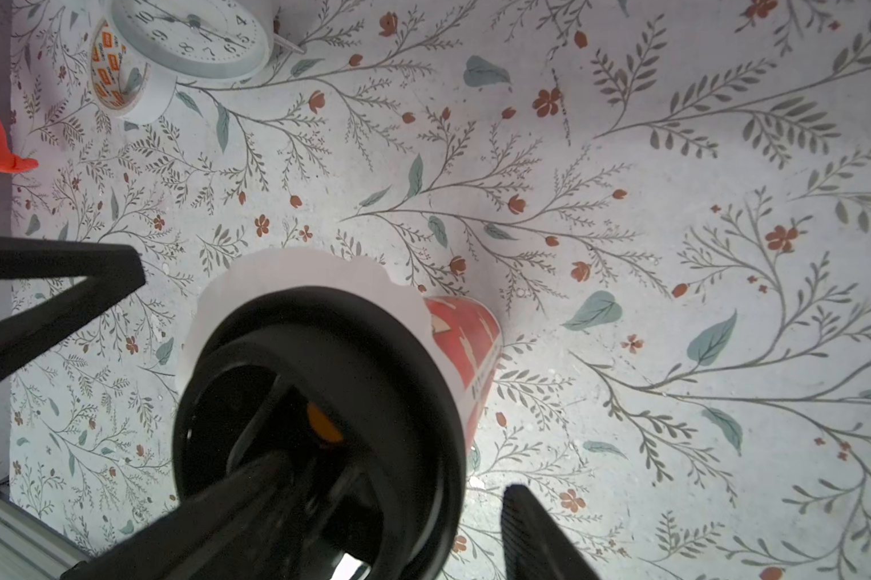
The white alarm clock sits 30.9 centimeters from the gripper's fingertips.
The tape roll sits 41.1 centimeters from the gripper's fingertips.
